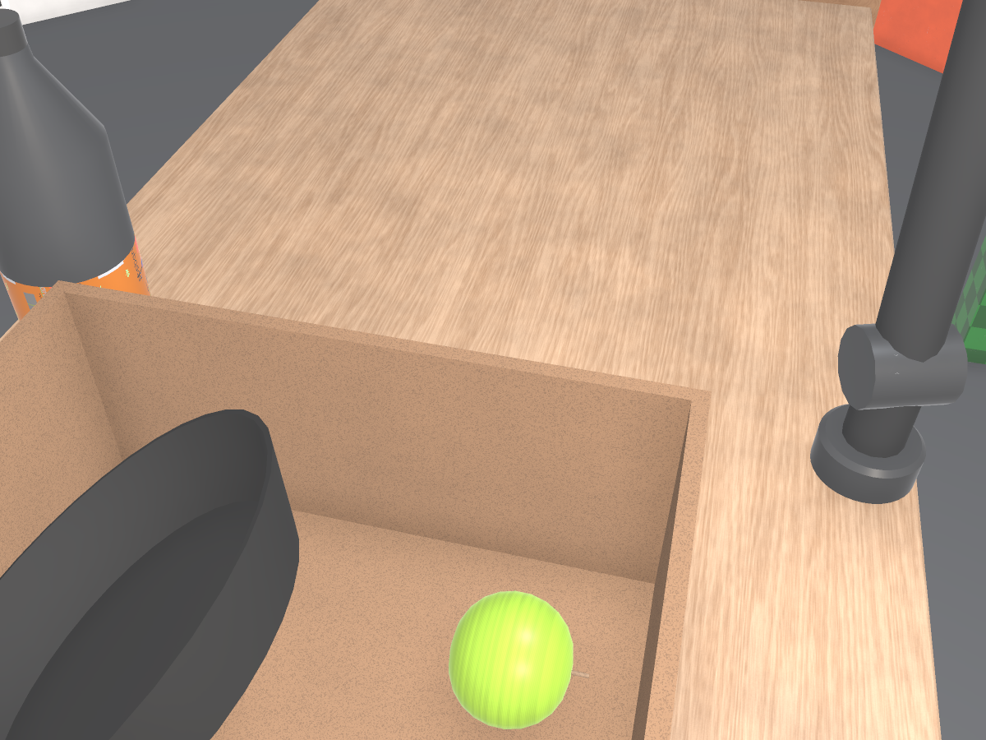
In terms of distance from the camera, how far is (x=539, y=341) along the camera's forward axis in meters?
0.841

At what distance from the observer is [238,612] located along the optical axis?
39.1cm

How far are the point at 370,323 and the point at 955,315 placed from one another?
1.523m

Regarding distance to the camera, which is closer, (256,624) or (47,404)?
(256,624)

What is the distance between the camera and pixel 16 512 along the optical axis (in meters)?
0.599

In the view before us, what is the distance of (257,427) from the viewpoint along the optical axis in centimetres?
47.6

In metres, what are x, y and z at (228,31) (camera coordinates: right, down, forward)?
(-0.798, -1.018, 3.013)

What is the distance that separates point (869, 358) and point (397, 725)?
0.373 meters

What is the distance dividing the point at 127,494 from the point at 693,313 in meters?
0.507

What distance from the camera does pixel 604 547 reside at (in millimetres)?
644

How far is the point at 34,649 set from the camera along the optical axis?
533 mm

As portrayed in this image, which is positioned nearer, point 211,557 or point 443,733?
point 211,557

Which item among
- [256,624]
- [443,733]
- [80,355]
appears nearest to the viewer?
[256,624]

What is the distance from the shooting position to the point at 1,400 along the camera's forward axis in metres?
0.568

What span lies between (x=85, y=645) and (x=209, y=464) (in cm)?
11.2

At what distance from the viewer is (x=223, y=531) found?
51.3 cm

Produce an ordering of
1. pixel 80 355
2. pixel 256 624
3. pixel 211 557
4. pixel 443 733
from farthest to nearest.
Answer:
1. pixel 80 355
2. pixel 443 733
3. pixel 211 557
4. pixel 256 624

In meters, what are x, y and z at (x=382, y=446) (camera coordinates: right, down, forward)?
(-0.070, 0.049, 0.632)

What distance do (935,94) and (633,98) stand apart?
1.962 m

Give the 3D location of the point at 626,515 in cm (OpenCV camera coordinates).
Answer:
(8.3, 9.0, 61.9)

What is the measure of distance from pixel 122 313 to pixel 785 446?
478 mm

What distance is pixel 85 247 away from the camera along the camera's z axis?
62.9 cm

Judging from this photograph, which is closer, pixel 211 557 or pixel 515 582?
pixel 211 557
